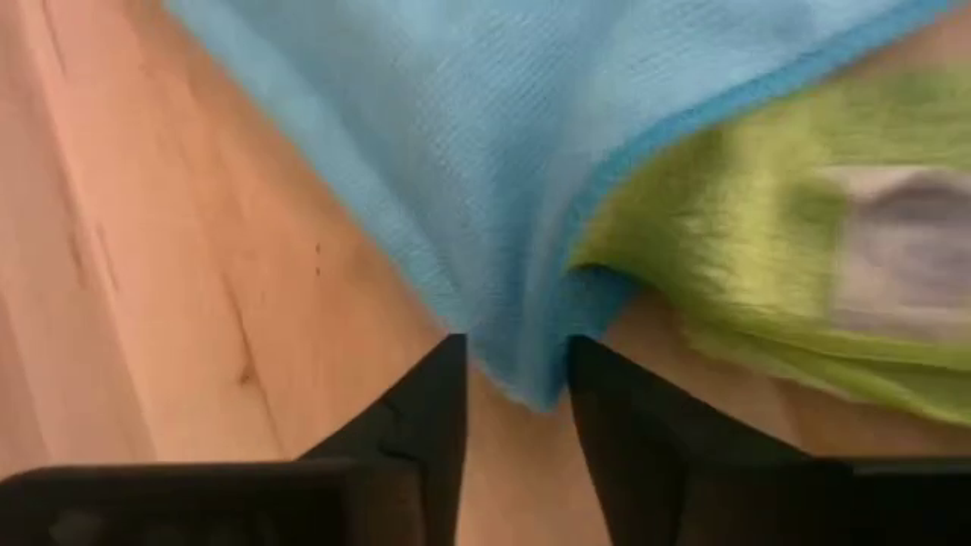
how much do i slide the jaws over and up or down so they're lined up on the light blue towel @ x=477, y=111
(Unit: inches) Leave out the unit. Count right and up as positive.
-0.5, 2.0
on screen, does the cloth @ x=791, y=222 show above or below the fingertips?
above
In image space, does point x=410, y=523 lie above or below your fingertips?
below
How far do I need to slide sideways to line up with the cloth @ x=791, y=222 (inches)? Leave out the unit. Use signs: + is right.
1.9
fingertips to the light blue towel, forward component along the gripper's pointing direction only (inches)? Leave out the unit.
0.9
